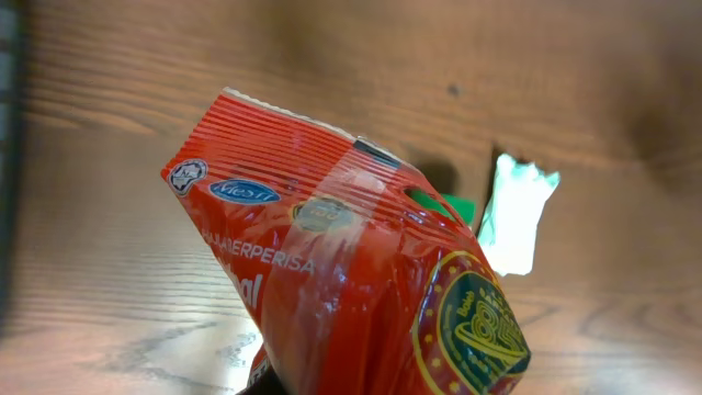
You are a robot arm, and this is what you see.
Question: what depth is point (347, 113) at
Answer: About 14.5 in

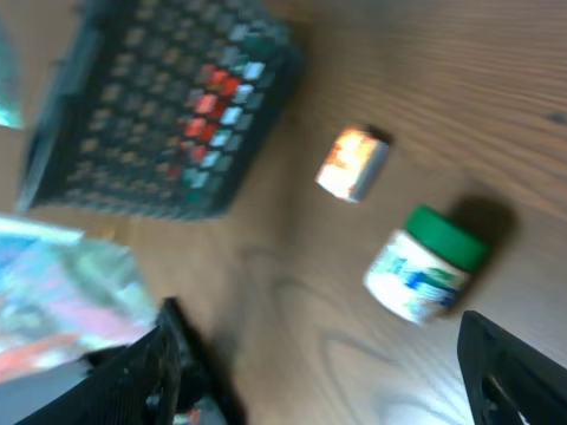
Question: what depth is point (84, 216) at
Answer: About 37.9 in

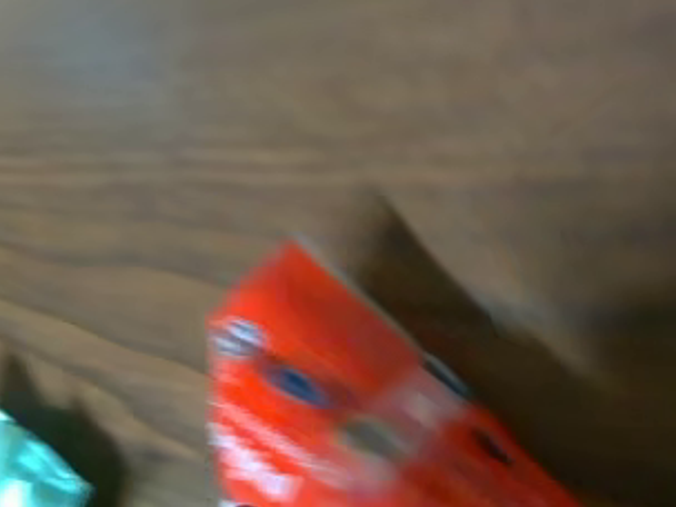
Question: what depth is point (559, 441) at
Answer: About 6.0 in

